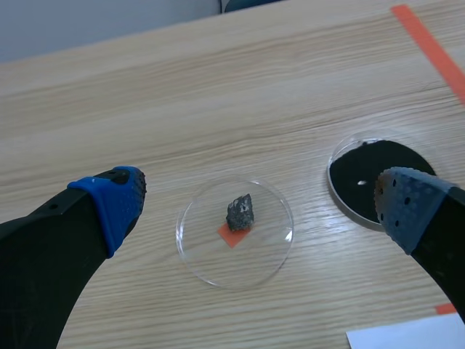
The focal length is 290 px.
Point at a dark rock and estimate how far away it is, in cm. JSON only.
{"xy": [240, 218], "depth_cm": 21.0}
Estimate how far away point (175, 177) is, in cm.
26.0
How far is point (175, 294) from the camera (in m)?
0.208
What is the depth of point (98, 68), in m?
0.359
